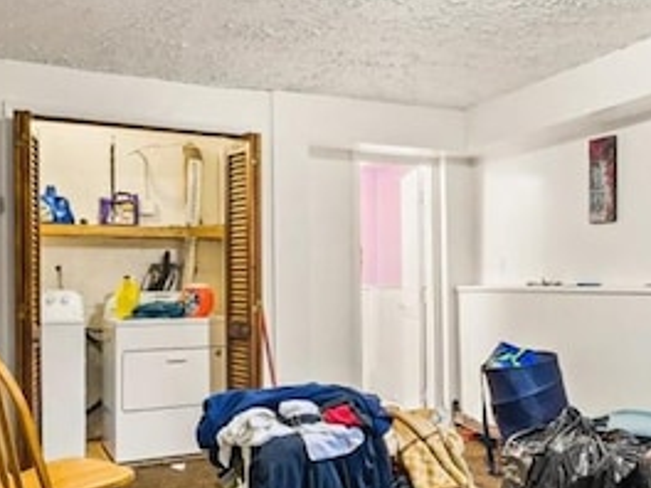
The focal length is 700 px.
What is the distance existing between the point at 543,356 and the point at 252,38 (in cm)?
225

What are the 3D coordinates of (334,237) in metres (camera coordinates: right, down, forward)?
(0.08, -0.03, 4.87)

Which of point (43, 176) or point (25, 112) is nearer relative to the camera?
point (25, 112)

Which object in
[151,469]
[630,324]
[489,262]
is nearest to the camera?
[630,324]

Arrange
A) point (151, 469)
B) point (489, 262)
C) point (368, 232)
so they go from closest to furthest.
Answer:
point (151, 469), point (489, 262), point (368, 232)

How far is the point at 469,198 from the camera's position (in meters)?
5.20

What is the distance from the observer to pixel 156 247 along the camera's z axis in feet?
17.8

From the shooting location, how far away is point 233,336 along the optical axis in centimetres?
448

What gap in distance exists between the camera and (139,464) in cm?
434

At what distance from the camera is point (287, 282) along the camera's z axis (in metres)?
4.57

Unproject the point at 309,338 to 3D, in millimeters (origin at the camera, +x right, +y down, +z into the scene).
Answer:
(-86, 637, 4664)

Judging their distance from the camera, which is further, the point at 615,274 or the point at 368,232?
the point at 368,232

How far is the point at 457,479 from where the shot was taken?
9.17 ft

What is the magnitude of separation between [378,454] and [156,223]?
3355mm

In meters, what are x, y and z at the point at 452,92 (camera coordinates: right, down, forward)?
(0.85, -0.98, 4.59)

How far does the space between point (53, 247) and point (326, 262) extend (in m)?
1.94

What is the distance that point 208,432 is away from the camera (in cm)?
249

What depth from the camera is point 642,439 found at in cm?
257

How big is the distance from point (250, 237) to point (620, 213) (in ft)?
7.16

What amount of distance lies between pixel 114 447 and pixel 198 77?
2.31m

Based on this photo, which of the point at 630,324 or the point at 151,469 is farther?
the point at 151,469

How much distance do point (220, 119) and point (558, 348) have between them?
2.49 m

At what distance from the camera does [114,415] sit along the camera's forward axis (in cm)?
443
